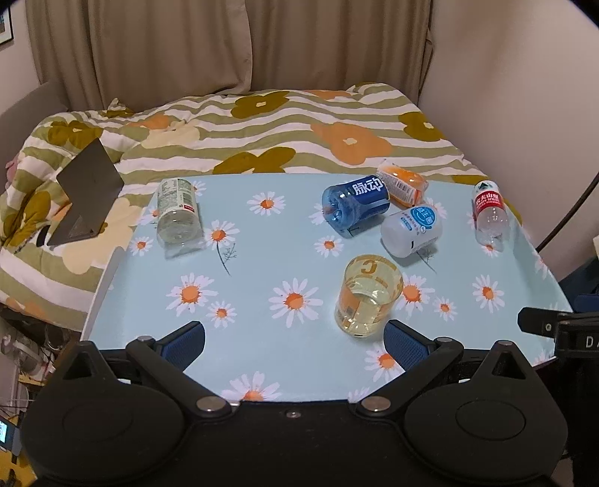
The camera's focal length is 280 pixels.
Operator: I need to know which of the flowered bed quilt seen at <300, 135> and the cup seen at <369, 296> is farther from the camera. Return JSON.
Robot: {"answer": "flowered bed quilt"}
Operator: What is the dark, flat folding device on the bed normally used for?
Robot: Computer work and browsing
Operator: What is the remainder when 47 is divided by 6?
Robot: 5
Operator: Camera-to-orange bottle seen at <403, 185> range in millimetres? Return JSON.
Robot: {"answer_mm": 414}
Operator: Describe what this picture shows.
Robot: A black gripper points toward a table with a light blue daisy-patterned cover holding several containers, with a bed and brown curtains behind it.
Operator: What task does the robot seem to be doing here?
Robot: Picking up items from a table
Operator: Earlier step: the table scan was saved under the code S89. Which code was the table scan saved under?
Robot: S89
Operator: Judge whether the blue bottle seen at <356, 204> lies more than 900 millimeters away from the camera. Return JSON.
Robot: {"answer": false}
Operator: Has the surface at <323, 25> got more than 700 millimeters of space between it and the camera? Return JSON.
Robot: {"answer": true}
